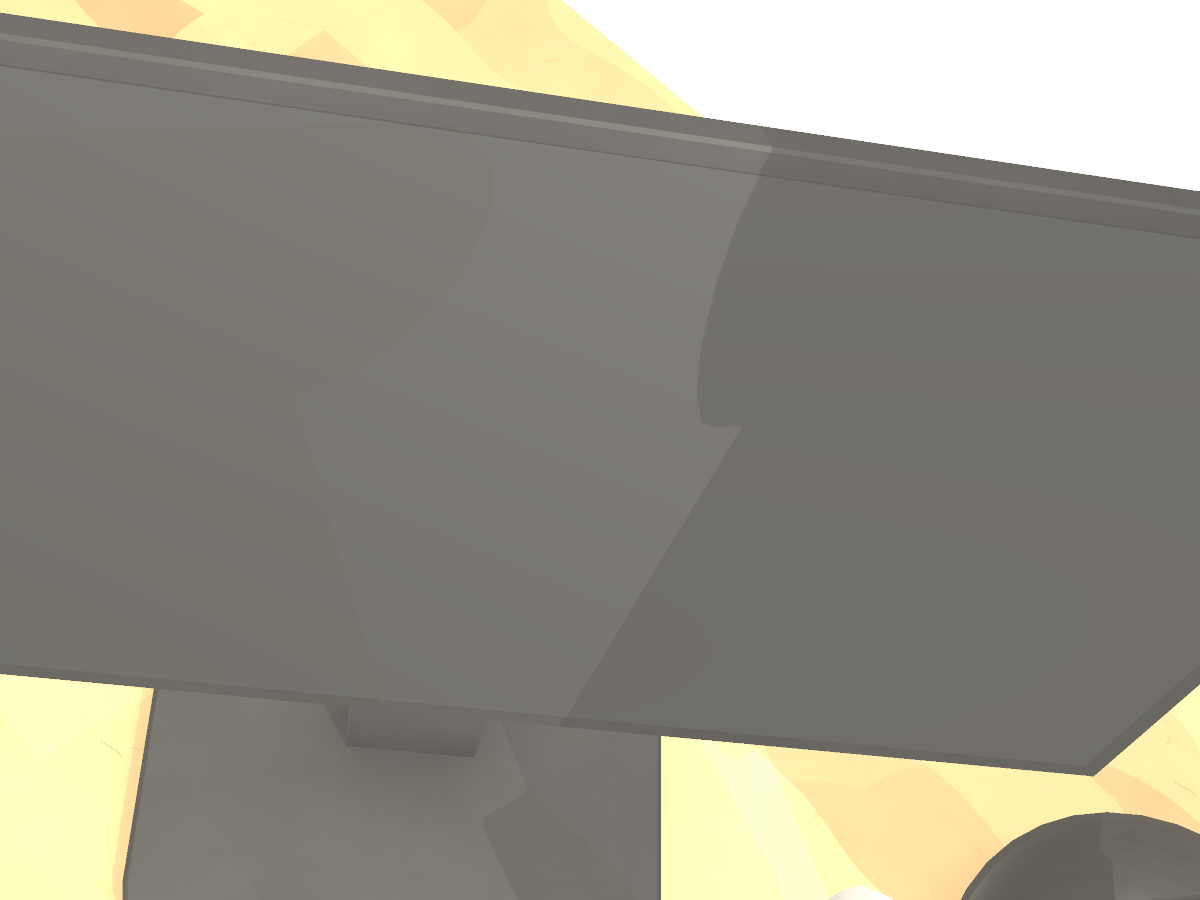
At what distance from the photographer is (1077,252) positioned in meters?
0.452

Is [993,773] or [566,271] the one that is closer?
[566,271]

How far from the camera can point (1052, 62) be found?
7.350ft

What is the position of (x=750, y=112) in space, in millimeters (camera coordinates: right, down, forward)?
(176, -395, 2094)

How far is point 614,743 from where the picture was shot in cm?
78.2

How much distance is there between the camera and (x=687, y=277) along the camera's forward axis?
0.463 metres

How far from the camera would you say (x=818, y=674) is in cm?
66.6

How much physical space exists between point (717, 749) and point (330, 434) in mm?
332

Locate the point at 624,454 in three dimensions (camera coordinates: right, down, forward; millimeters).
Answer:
(7, 1, 537)

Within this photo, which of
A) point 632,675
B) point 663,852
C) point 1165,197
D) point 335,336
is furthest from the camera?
point 663,852

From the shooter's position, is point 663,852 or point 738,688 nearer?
point 738,688

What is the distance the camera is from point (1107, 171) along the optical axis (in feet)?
7.079

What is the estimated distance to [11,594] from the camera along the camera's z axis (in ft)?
2.041

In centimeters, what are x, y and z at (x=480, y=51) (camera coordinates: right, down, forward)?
(-6.7, -22.2, 99.6)

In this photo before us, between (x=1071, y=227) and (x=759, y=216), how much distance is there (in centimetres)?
7.8

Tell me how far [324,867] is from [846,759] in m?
0.241

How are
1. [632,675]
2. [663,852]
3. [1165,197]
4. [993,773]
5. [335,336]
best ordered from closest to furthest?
[1165,197], [335,336], [632,675], [663,852], [993,773]

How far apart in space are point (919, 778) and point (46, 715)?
38.5 cm

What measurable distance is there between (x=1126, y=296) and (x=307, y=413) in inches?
9.10

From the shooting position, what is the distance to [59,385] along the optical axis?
51.1 centimetres

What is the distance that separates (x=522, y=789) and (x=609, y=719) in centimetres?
7.9

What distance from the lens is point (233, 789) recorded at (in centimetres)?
73.9
